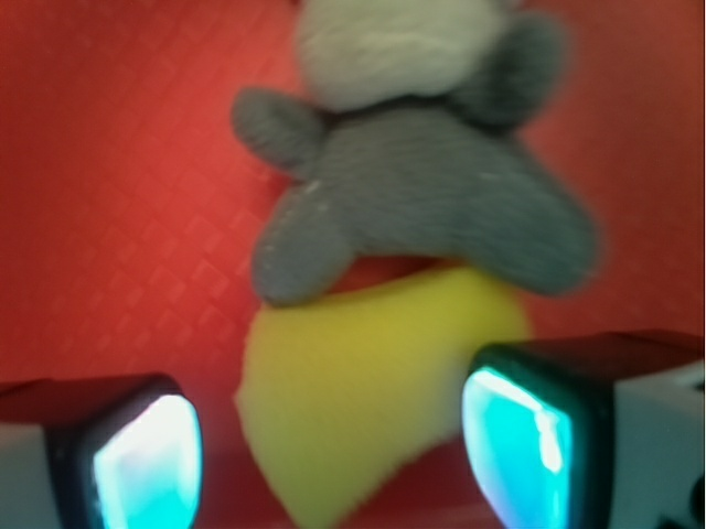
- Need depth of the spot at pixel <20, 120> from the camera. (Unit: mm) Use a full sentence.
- Seen from the camera, the spot at pixel <20, 120> lies at a depth of 97 mm.
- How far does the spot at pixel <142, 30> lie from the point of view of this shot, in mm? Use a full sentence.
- The spot at pixel <142, 30> appears at a camera distance of 94 mm.
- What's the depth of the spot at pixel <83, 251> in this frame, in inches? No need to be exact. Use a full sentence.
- The camera sees the spot at pixel <83, 251> at a depth of 4 in.
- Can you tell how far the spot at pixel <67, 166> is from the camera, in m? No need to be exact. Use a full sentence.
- In camera coordinates, the spot at pixel <67, 166> has a depth of 0.10 m.
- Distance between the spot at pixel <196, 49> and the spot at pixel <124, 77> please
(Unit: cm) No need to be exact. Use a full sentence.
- A string stretched from the spot at pixel <196, 49> to the spot at pixel <124, 77> would measure 2 cm.
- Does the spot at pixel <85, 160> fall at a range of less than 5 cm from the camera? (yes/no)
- no
